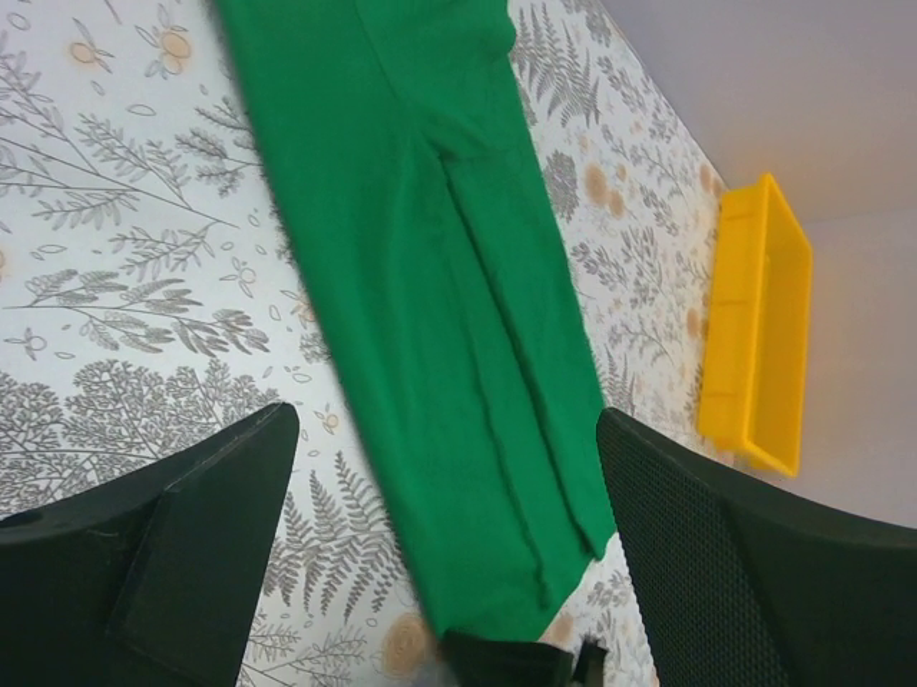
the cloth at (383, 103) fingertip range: 25.7 cm
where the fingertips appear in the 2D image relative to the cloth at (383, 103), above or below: below
